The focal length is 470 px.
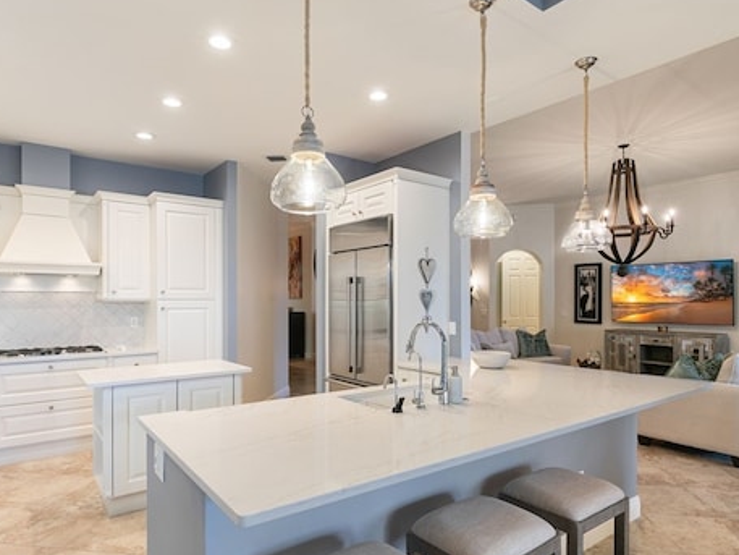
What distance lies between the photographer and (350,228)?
13.6 ft

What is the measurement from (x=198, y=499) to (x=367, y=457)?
1.82 ft

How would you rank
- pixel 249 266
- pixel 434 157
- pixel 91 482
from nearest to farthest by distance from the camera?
pixel 91 482, pixel 434 157, pixel 249 266

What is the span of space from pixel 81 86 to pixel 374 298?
2.52 metres

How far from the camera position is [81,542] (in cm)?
256

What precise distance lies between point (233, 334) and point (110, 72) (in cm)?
268

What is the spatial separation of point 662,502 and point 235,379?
3.04m

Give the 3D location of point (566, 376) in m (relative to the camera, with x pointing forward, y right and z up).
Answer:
(2.93, 1.20, -0.61)

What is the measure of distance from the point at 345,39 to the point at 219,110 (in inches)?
54.5

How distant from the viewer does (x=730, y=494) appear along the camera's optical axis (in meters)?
3.42

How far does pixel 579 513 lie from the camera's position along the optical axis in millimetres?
1837

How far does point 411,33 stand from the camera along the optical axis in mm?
2527

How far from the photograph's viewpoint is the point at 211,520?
4.58 ft

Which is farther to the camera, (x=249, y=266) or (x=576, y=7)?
(x=249, y=266)

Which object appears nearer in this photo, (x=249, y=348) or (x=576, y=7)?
(x=576, y=7)

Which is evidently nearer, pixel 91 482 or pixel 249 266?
pixel 91 482

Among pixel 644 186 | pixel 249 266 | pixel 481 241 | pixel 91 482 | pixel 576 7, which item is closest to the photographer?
pixel 576 7

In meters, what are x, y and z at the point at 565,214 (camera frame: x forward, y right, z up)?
(8.46, 3.39, 1.08)

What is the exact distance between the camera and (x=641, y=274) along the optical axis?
7.40 m

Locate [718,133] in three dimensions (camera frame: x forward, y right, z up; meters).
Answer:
(4.83, 3.40, 1.39)

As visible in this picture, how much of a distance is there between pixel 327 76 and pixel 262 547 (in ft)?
8.56

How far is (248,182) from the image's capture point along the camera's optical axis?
5055 mm

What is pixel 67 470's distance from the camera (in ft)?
11.9
